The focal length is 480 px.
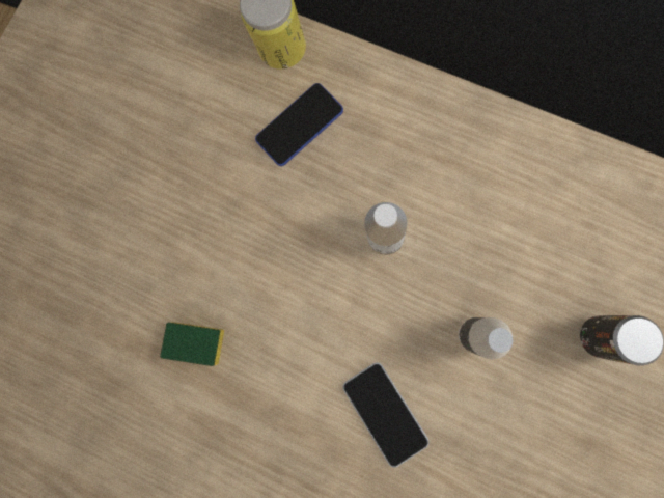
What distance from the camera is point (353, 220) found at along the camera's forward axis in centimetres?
80.9

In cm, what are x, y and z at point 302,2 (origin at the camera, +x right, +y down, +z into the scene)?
(-8.0, -67.6, 133.6)

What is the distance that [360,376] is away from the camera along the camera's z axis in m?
0.765

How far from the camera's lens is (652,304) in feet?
2.414

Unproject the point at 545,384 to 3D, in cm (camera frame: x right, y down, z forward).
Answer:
(33.3, 21.2, 73.9)

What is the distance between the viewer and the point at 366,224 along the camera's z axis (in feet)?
2.217

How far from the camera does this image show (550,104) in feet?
4.077

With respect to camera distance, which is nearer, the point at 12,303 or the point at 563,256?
the point at 563,256

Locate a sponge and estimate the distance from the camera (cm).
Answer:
(192,343), 78.5 cm

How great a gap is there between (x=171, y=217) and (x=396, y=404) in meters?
0.487

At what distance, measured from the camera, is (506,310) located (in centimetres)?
76.0

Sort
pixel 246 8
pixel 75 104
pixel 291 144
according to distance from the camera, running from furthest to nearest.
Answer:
pixel 75 104, pixel 291 144, pixel 246 8

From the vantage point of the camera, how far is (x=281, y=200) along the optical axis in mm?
828

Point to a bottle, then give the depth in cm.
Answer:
[486,337], 61.3 cm

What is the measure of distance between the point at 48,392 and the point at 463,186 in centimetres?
76.7

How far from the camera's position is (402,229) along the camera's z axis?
66.6cm

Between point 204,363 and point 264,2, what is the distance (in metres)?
0.563

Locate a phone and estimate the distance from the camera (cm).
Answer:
(385, 414), 75.3 cm

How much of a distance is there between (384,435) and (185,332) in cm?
35.4

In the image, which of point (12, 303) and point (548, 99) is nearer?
point (12, 303)
